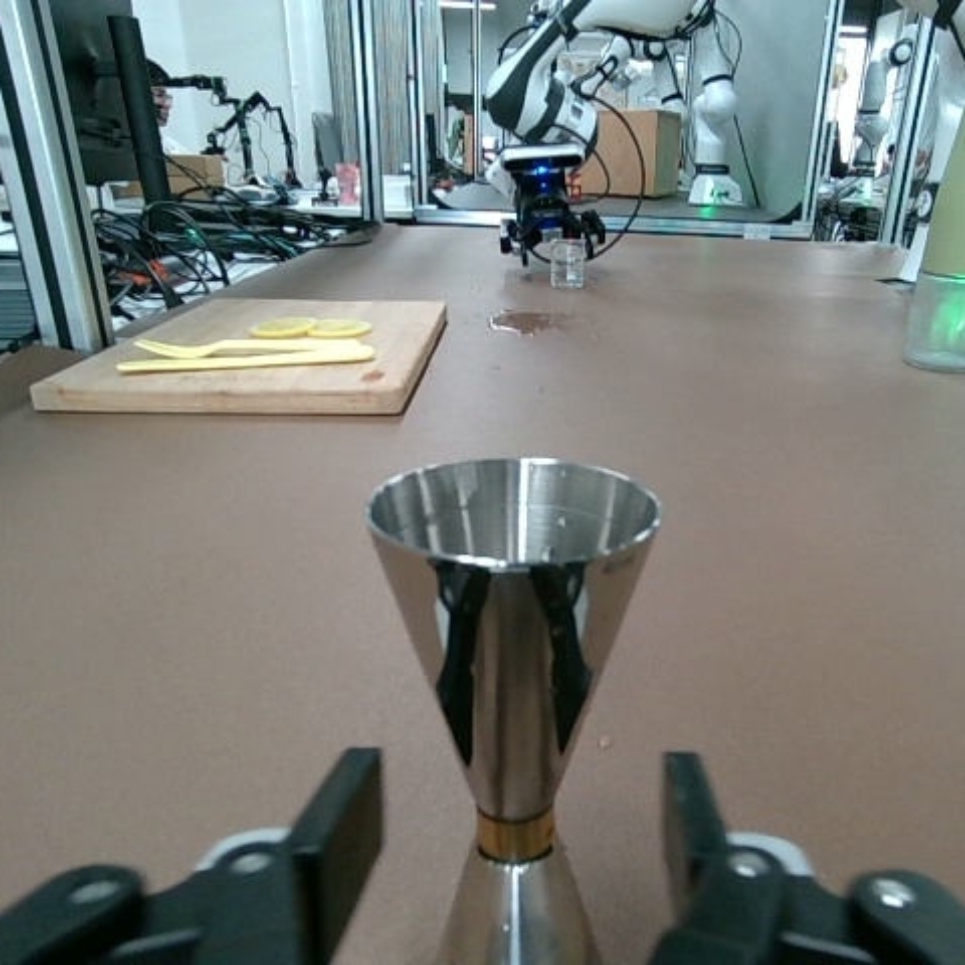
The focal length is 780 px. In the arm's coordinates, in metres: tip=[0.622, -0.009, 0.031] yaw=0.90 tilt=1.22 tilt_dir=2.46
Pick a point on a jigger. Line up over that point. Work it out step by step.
Jigger: at (515, 686)
Where the gripper would land: (522, 785)
Offset right in the image ≈ 0.000 m
Offset up in the image ≈ -0.028 m (measured in the arm's xy plane; from this camera angle, the point appears above the landing spot)
Image right, in the arm's axes = (cos(yaw), sin(yaw)) = (cos(0.90), sin(0.90)) = (0.622, 0.783)
Image up, in the arm's axes = (-sin(yaw), cos(yaw)) = (-0.783, 0.622)
Move = offset right × image right + offset up × image up = 0.000 × (0.622, 0.783) + (-0.028) × (-0.783, 0.622) = (0.022, -0.017) m
Goal = tip + move = (0.622, -0.009) + (0.022, -0.017) = (0.644, -0.026) m
Distance to move = √(0.022² + (-0.017)²) = 0.028 m
Lined up to begin with (within 0.02 m)? 0.028 ≥ 0.02, so no
